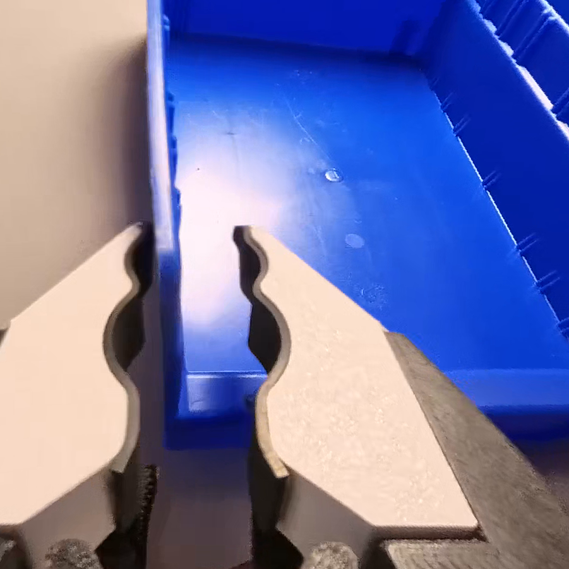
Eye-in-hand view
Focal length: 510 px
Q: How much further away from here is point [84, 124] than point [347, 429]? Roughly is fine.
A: About 0.18 metres further away.
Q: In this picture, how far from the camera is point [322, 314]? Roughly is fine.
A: It's roughly 0.10 metres from the lens.
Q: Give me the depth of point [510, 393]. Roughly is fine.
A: 0.16 metres from the camera.
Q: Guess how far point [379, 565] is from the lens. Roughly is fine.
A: Point [379, 565] sits about 0.07 metres away.
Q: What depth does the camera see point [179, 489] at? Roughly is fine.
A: 0.17 metres from the camera.
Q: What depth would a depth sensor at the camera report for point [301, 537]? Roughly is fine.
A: The depth is 0.07 metres.
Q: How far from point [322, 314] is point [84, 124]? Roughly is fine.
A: Roughly 0.21 metres.
